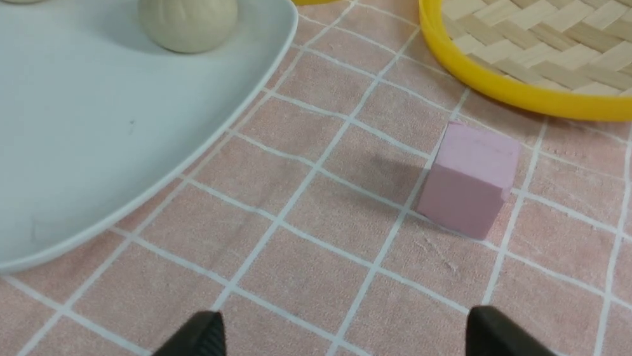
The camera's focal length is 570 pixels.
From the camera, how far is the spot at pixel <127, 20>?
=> approx. 34.1 centimeters
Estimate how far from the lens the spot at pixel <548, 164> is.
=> approx. 30.8 centimeters
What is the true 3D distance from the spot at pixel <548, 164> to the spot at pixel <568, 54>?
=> approx. 9.6 centimeters
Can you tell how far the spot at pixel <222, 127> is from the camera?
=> approx. 26.8 centimeters
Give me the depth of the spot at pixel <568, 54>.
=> approx. 36.4 centimeters
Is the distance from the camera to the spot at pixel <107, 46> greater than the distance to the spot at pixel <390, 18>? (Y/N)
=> N
